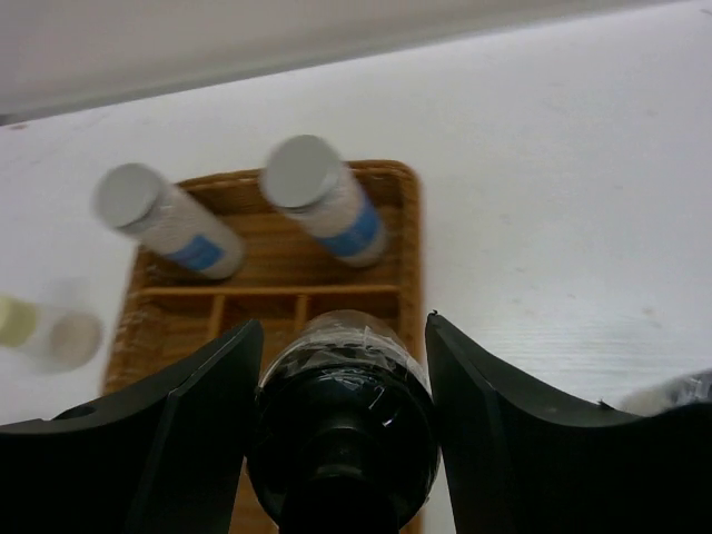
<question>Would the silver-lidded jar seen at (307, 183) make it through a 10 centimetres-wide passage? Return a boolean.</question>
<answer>True</answer>
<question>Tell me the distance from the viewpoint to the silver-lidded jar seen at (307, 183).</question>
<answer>Looks like 30.3 centimetres.</answer>
